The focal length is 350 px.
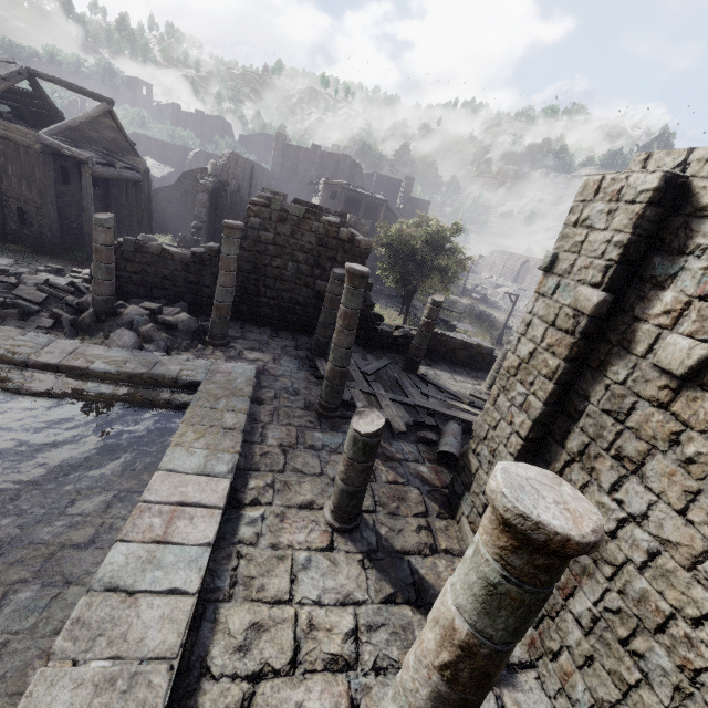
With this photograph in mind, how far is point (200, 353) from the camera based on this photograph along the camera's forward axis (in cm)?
1105

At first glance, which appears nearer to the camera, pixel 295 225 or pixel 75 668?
pixel 75 668

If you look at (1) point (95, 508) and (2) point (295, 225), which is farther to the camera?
(2) point (295, 225)

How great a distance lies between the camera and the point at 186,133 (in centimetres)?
6069

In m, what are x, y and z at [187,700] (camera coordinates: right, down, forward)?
(-1.76, 3.68, 3.75)

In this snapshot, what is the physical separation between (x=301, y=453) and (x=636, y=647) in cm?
592

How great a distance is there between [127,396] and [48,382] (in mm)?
1849

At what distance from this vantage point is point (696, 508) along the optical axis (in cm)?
362

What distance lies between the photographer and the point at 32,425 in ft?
23.1

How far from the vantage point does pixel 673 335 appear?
4.02 metres

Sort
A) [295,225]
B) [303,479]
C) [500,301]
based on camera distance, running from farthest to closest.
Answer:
1. [500,301]
2. [295,225]
3. [303,479]

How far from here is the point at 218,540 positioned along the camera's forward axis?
18.0ft

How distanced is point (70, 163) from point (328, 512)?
2348cm

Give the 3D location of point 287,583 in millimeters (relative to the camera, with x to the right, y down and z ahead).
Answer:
(-979, 3356, 5176)

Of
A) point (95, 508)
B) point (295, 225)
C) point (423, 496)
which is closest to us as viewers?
point (95, 508)

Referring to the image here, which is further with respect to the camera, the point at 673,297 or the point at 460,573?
the point at 673,297

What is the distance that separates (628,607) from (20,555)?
7.73 meters

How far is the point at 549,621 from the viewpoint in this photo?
504cm

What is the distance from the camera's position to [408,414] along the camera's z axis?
10.5 meters

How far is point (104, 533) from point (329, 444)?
4.45 m

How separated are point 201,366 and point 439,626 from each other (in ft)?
28.9

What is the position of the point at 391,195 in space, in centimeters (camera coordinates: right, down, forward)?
(626, -2681, 5978)

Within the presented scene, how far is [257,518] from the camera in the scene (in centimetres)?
603
